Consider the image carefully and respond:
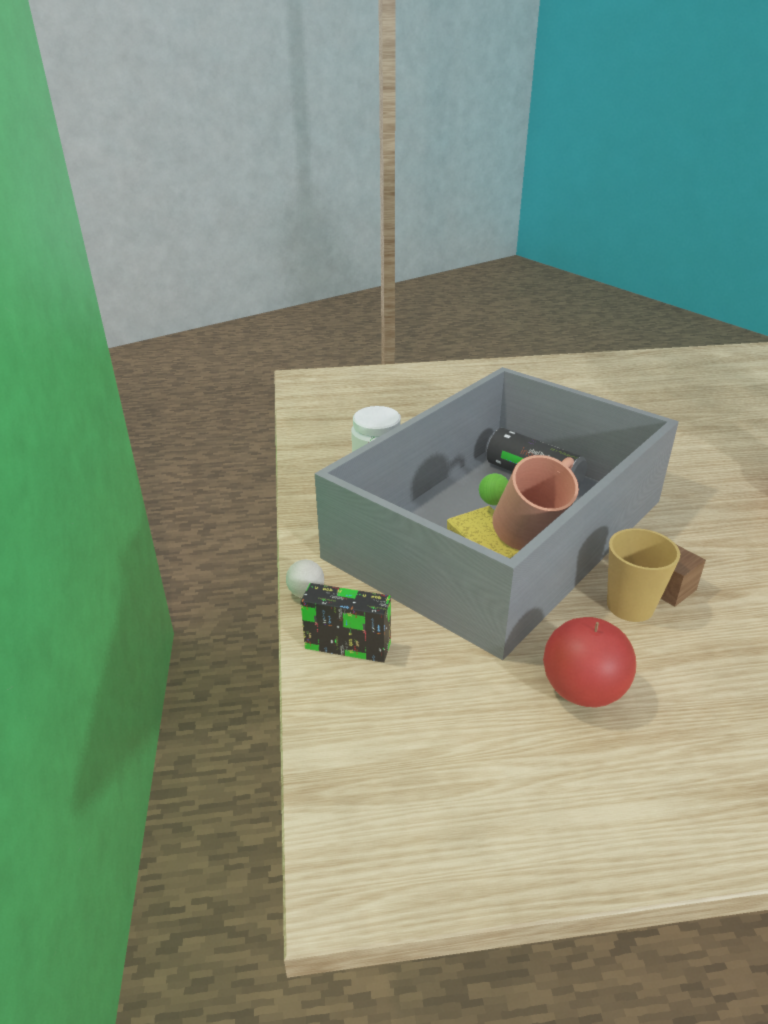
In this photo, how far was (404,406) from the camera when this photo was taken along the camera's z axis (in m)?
1.223

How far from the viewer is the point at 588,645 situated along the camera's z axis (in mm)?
661

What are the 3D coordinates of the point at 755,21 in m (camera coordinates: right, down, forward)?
(1.407, -1.857, 2.792)

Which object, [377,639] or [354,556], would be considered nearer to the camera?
[377,639]

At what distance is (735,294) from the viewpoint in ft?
10.544

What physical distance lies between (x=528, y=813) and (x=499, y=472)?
20.99 inches

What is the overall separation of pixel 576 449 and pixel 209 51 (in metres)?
2.596

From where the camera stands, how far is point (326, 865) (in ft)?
1.877

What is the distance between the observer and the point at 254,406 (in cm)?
263.4

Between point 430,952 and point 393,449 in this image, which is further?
point 393,449

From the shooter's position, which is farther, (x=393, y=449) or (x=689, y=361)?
(x=689, y=361)

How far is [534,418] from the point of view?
104.8 cm

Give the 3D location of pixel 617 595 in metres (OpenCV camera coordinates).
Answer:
(0.248, 0.089, 0.784)

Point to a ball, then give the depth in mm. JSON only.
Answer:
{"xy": [492, 488], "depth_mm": 872}

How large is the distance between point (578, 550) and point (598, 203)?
3.339 metres

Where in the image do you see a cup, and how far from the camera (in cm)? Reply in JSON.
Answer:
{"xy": [635, 582], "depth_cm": 75.7}

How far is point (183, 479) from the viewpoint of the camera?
2.232m

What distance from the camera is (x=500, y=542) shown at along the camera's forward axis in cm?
86.1

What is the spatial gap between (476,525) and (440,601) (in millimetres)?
149
